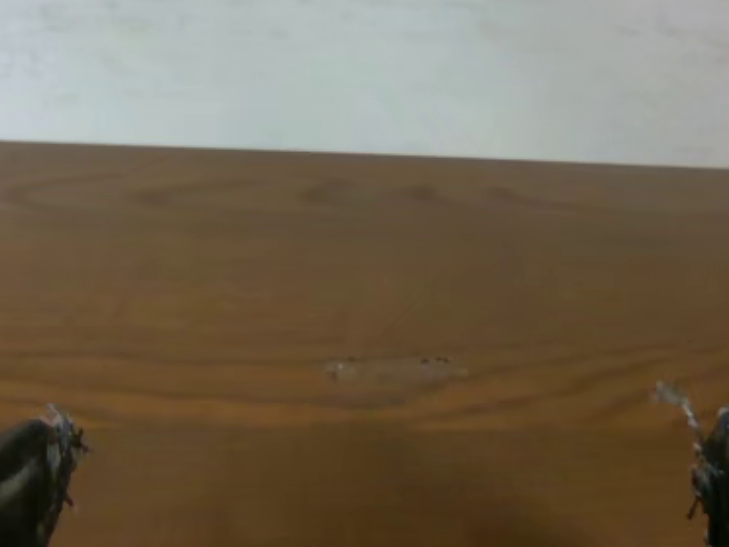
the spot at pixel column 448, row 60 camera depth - 0.571 m
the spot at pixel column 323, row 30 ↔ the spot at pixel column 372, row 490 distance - 0.406 m
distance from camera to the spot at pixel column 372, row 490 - 0.294 m
